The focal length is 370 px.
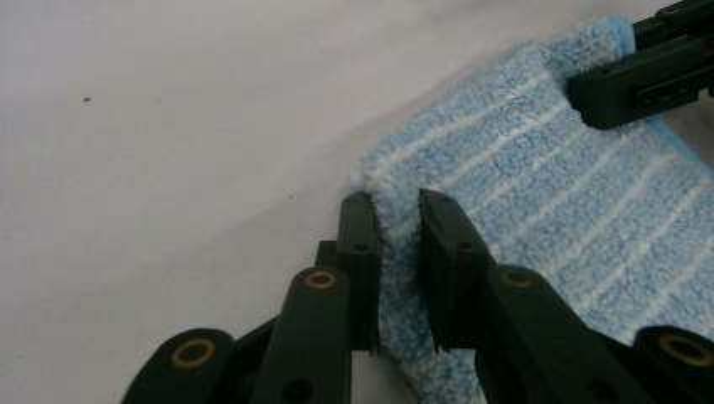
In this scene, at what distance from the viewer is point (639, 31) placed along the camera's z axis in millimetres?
141

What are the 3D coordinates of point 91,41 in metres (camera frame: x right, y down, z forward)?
(-0.090, -0.055, 0.123)

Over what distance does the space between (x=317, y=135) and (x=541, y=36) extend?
13.7 cm

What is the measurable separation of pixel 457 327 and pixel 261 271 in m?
0.06

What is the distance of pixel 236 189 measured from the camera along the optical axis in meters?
0.11

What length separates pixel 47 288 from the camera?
0.09m

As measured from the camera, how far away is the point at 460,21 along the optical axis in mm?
175

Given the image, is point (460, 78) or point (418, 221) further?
point (460, 78)

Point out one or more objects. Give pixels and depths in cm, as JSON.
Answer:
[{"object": "blue towel", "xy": [548, 194], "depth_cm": 12.3}]

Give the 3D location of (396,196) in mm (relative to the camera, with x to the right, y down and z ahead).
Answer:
(10, -2, 92)

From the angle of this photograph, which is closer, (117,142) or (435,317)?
(435,317)

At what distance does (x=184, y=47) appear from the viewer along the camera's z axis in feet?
0.43

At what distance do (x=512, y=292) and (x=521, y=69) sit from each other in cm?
10.9

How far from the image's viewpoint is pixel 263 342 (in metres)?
0.07

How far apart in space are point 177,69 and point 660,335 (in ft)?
0.48

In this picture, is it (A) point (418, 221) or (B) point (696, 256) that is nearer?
(A) point (418, 221)

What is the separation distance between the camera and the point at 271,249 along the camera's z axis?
0.358 ft

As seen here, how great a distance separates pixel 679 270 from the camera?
12.9cm
